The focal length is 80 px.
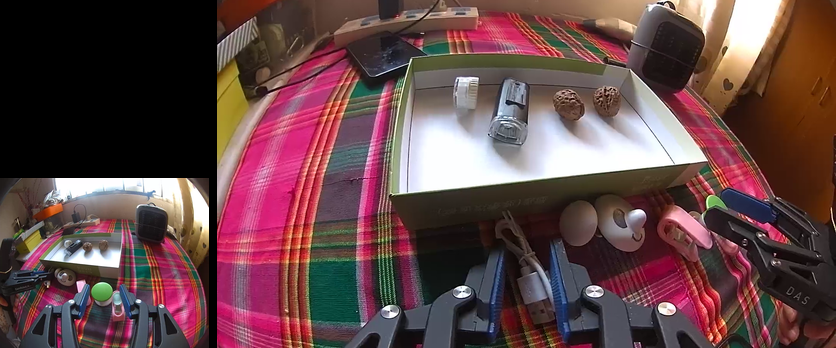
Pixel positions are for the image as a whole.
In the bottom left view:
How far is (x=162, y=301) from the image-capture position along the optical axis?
114mm

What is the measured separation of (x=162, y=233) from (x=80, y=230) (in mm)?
375

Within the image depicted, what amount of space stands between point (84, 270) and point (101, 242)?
0.099 m

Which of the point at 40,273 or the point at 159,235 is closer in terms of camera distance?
the point at 40,273

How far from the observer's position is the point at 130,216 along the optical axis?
0.472 m

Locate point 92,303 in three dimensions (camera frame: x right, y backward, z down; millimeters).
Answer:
(-20, -136, 69)

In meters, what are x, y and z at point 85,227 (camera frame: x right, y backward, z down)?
(-0.104, -0.417, -0.221)

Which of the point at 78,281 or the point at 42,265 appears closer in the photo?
the point at 78,281

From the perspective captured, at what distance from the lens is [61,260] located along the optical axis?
23.1cm

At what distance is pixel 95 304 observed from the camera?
13.4cm

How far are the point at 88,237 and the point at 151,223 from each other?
222 mm

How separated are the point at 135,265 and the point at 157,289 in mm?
79

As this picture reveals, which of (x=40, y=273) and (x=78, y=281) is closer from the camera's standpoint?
(x=78, y=281)

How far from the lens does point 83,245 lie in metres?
0.270

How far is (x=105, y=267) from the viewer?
0.146 m

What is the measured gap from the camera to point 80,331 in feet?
0.320

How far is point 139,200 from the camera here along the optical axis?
367 mm

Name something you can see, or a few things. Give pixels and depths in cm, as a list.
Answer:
- pink holder (118, 307): 10.6 cm
- green-capped mushroom toy (102, 293): 11.7 cm
